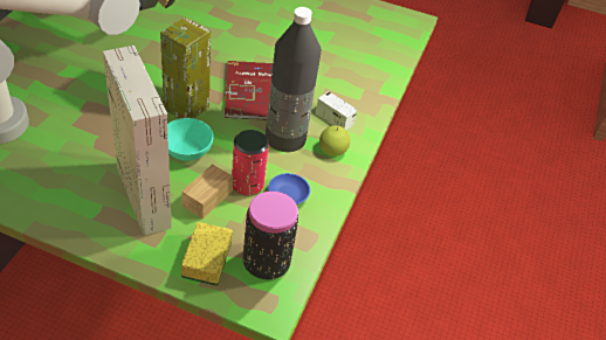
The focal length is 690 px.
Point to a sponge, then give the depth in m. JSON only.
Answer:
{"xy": [206, 254], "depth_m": 1.190}

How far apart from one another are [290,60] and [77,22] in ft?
2.220

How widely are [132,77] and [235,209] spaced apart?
0.341 m

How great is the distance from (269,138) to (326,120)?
152 millimetres

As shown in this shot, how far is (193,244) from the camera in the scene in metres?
1.201

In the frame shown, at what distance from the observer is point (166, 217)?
1240 millimetres

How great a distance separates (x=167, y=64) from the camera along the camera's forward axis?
4.552ft

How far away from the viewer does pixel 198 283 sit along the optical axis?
3.907ft

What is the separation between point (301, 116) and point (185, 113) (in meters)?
0.255

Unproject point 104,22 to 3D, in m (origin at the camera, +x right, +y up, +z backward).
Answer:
(-0.364, 0.270, -1.251)

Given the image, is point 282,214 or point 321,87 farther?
point 321,87

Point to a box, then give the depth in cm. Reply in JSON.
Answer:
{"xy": [139, 138], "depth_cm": 107.2}

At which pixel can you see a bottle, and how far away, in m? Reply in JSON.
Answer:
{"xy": [293, 84], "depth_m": 1.311}

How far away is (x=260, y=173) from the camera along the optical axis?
1.307 meters

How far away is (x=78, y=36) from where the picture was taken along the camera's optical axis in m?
1.628

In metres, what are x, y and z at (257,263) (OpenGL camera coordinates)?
(-0.078, -0.162, -1.178)

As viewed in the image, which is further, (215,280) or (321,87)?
(321,87)

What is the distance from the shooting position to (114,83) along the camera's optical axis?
111.9 centimetres

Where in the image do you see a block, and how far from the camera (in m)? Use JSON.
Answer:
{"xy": [207, 191], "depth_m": 1.284}

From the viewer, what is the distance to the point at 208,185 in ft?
4.246
